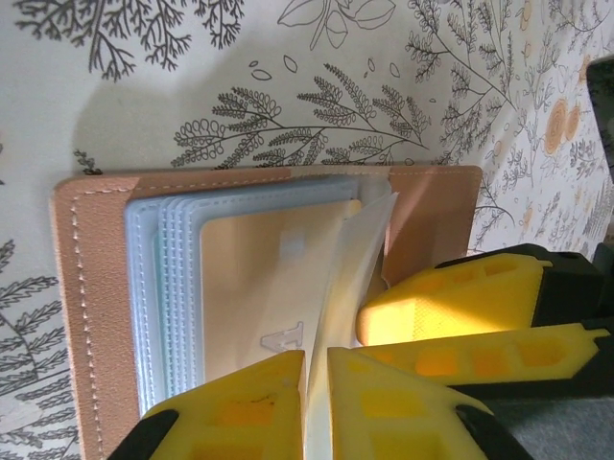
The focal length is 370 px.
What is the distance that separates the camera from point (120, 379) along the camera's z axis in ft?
0.28

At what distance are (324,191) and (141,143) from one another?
0.05 m

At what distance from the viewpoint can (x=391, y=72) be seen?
0.434 feet

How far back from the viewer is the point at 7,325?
0.242ft

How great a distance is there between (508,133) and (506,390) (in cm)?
18.0

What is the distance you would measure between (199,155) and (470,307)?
0.10m

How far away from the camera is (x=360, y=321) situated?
0.14 meters

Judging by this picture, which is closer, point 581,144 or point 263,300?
point 263,300

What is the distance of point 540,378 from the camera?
76 millimetres

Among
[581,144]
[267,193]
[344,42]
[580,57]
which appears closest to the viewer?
[267,193]

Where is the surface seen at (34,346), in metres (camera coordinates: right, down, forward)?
(-0.058, 0.024, 0.078)

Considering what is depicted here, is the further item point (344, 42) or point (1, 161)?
point (344, 42)

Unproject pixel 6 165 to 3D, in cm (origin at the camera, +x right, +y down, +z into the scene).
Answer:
(-5.5, -1.2, 6.7)

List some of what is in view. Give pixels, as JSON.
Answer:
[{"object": "single clear sleeve leaf", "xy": [357, 264]}]

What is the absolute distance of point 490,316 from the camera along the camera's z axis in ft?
0.40

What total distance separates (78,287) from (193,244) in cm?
2.4

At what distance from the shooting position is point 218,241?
0.09m

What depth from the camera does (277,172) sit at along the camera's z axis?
107 millimetres
